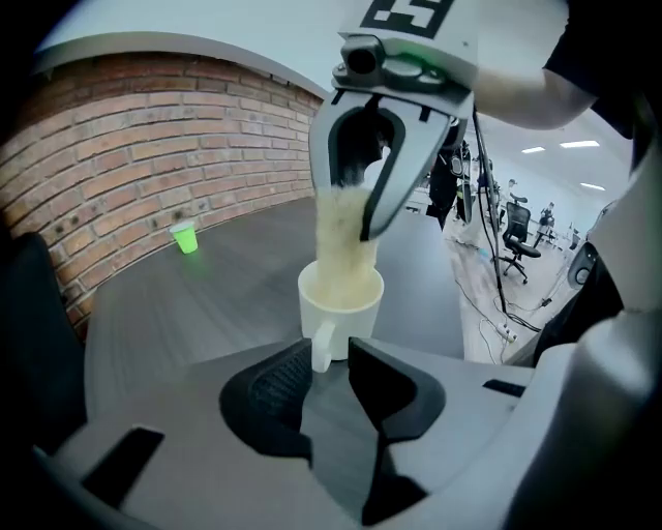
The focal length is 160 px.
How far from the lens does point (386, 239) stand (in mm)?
482

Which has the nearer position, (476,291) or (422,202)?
(422,202)

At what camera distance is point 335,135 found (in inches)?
4.10

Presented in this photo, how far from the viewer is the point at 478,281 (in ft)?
5.254

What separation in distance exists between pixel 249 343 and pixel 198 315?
12.0cm

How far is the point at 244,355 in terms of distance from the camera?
61mm

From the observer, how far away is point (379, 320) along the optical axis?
22.9 cm

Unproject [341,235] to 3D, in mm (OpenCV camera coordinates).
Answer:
(7, -22, 112)

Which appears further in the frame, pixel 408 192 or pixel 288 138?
pixel 288 138

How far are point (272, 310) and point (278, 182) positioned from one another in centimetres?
81.0

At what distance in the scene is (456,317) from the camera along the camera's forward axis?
22.4cm

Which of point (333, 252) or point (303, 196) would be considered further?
point (303, 196)

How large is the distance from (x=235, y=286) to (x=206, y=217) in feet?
1.555

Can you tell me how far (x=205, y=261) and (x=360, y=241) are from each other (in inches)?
16.69

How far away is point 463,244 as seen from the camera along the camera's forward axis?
8.221ft

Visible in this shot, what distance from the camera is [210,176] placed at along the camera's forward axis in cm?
48.7

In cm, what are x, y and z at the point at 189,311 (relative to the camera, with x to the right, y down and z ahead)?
(-25.0, 8.0, 21.6)

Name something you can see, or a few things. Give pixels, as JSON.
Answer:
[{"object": "white cup", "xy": [341, 301]}]
